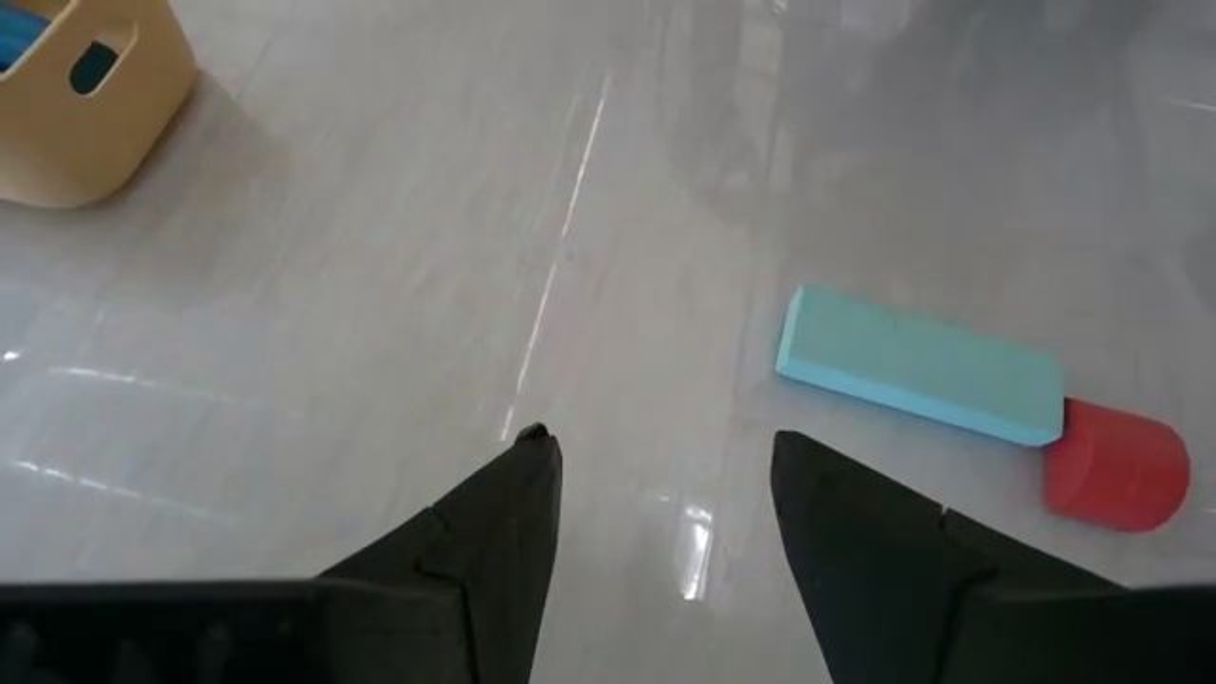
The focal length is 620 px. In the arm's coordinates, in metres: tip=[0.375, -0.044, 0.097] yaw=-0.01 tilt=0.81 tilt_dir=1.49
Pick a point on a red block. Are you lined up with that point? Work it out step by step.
Red block: at (1116, 466)
Going straight down, the gripper lands at: (625, 538)
Offset right in the picture ≈ 0.148 m
Offset up in the picture ≈ 0.019 m
Picture right, in the arm's axes = (cos(yaw), sin(yaw)) = (cos(-0.01), sin(-0.01)) = (1.000, -0.010)
Picture up, in the arm's axes = (-sin(yaw), cos(yaw)) = (0.010, 1.000)
Move = offset right × picture right + offset up × picture up = 0.148 × (1.000, -0.010) + 0.019 × (0.010, 1.000) = (0.148, 0.018) m
Goal = tip + move = (0.375, -0.044) + (0.148, 0.018) = (0.523, -0.026) m
Distance to move = √(0.148² + 0.018²) = 0.149 m
Lined up (within 0.02 m)? 0.149 ≥ 0.02, so no
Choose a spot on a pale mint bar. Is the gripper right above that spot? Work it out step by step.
Pale mint bar: at (920, 365)
Going straight down, the gripper lands at: (625, 538)
Offset right in the picture ≈ 0.094 m
Offset up in the picture ≈ 0.052 m
Picture right, in the arm's axes = (cos(yaw), sin(yaw)) = (cos(-0.01), sin(-0.01)) = (1.000, -0.010)
Picture up, in the arm's axes = (-sin(yaw), cos(yaw)) = (0.010, 1.000)
Move = offset right × picture right + offset up × picture up = 0.094 × (1.000, -0.010) + 0.052 × (0.010, 1.000) = (0.095, 0.051) m
Goal = tip + move = (0.375, -0.044) + (0.095, 0.051) = (0.470, 0.007) m
Distance to move = √(0.095² + 0.051²) = 0.108 m
Lined up (within 0.02 m)? 0.108 ≥ 0.02, so no
